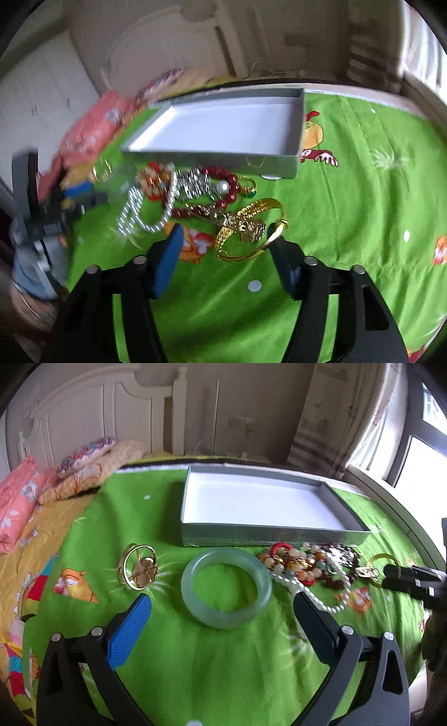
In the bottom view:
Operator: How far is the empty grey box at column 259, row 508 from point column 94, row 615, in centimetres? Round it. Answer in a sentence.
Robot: The vector from the empty grey box at column 259, row 508 to point column 94, row 615 has a length of 23 cm.
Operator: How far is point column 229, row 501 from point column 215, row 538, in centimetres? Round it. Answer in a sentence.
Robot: The vector from point column 229, row 501 to point column 215, row 538 has a length of 9 cm.
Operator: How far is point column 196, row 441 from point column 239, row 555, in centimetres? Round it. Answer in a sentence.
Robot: The vector from point column 196, row 441 to point column 239, row 555 has a length of 100 cm.
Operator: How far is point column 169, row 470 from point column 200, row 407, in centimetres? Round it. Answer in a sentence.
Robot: The vector from point column 169, row 470 to point column 200, row 407 has a length of 78 cm.
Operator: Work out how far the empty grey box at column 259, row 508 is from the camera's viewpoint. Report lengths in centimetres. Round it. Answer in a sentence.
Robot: The depth of the empty grey box at column 259, row 508 is 23 cm.
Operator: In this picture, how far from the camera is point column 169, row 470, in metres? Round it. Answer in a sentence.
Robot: The camera is separated from point column 169, row 470 by 0.31 m.
